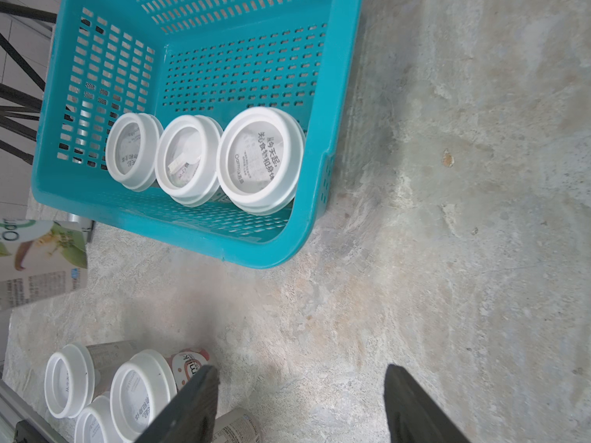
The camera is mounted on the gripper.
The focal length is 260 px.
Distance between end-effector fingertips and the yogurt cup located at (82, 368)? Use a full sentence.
From the fingertips, the distance to the yogurt cup located at (82, 368) comes to 31.7 cm.
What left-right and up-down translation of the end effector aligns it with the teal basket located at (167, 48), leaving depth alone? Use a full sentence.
The planar move that aligns the end effector with the teal basket is 19.0 cm left and 13.0 cm up.
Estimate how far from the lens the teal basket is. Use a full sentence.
From the viewpoint of this photo, the teal basket is 36.6 cm away.
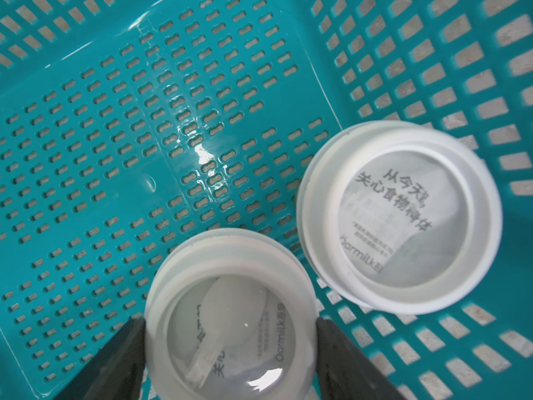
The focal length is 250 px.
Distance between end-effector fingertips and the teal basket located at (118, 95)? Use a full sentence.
From the fingertips, the distance to the teal basket comes to 16.2 cm.
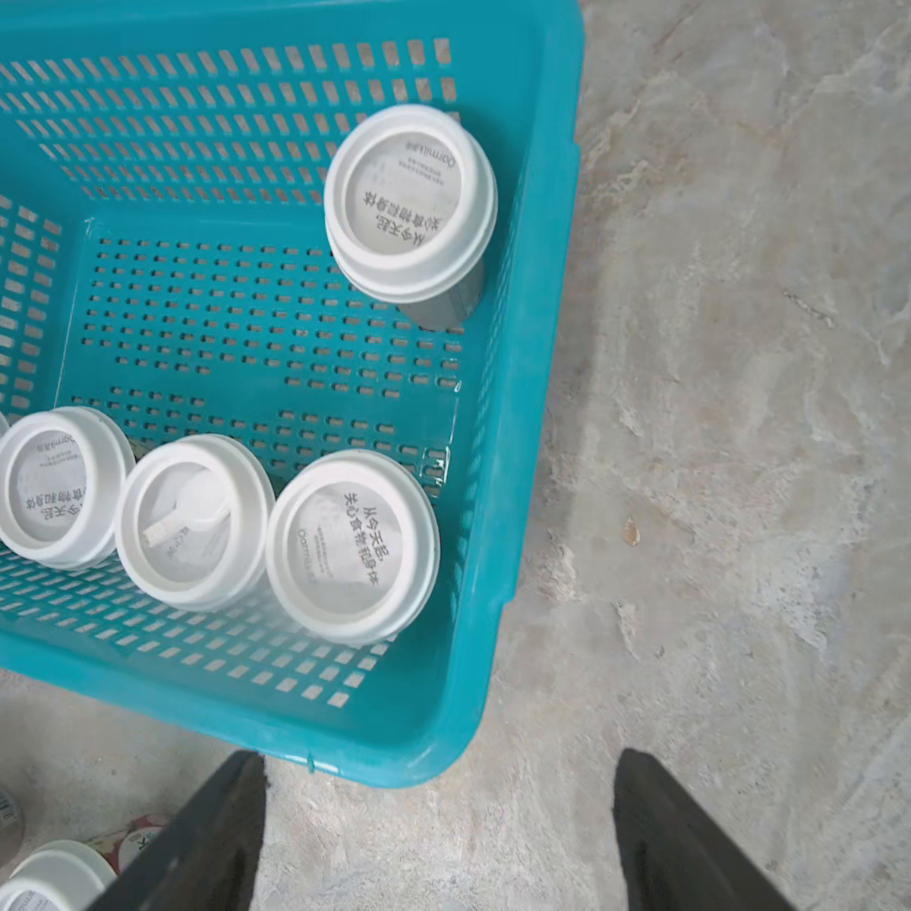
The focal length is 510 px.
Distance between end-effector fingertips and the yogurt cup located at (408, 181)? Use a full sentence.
From the fingertips, the distance to the yogurt cup located at (408, 181) comes to 20.2 cm.
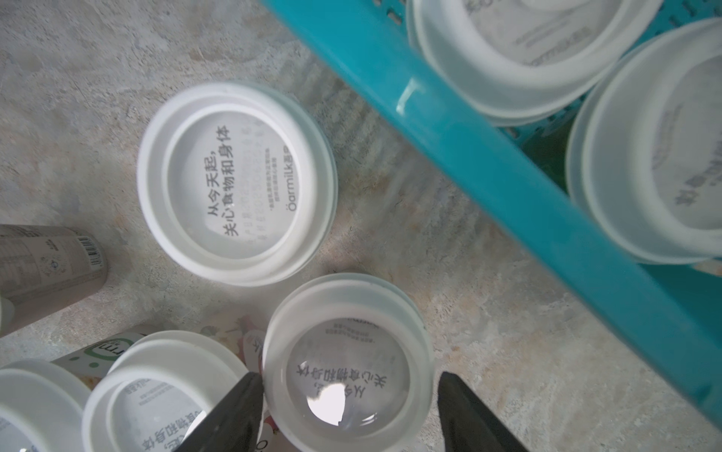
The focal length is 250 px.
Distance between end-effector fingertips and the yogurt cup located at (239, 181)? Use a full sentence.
From the fingertips, the distance to the yogurt cup located at (239, 181) comes to 8.2 cm.
